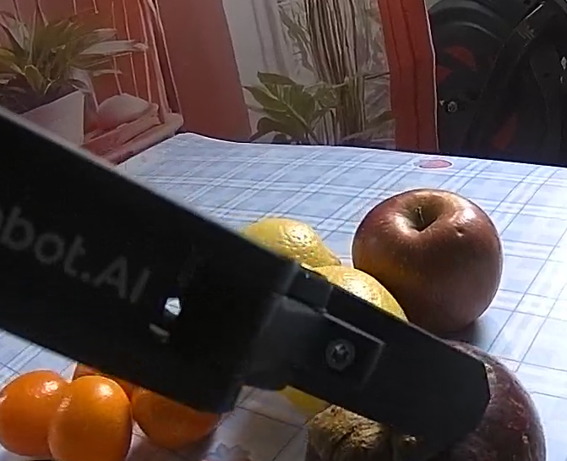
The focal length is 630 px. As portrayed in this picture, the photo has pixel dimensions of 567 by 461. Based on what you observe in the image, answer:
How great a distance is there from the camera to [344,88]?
1133 millimetres

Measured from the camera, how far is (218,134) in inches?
42.31

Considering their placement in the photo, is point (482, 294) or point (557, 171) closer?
point (482, 294)

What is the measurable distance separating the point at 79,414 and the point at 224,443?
2.39 inches

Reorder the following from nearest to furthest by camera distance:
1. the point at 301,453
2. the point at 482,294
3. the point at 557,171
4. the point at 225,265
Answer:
1. the point at 225,265
2. the point at 301,453
3. the point at 482,294
4. the point at 557,171

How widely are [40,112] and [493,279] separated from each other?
0.85 m

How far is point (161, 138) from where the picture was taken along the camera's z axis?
3.376 ft

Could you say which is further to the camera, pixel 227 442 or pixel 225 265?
pixel 227 442

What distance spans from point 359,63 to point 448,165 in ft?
2.35

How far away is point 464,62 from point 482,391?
120.9 centimetres

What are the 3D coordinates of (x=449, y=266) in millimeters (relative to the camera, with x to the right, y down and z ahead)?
(66, 14, 246)

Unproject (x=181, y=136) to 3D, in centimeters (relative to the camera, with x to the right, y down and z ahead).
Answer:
(-12.0, -11.0, 72.6)

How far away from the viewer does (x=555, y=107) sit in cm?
107.2

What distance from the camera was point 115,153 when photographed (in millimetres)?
1002

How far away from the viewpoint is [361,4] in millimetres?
1097

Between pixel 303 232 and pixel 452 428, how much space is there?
0.609 feet

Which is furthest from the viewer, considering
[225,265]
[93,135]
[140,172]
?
[93,135]

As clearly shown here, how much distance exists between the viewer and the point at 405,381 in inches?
4.02

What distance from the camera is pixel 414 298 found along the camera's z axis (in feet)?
0.82

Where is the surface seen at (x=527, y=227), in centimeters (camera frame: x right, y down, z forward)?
(14.0, -0.4, 34.7)

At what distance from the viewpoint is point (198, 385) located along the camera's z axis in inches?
2.55

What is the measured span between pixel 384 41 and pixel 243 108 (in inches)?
11.51

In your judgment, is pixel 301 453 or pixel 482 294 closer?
pixel 301 453
